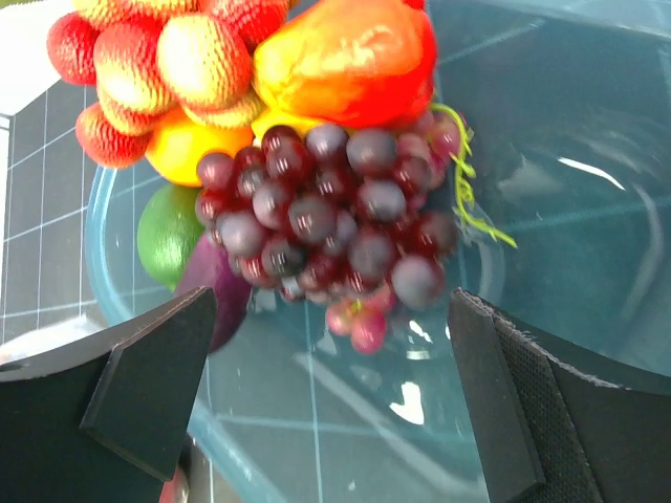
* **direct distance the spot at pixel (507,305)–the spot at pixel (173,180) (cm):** 21.8
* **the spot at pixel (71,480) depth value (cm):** 7.4
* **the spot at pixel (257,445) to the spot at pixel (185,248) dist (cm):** 15.0
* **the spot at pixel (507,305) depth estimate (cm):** 21.1
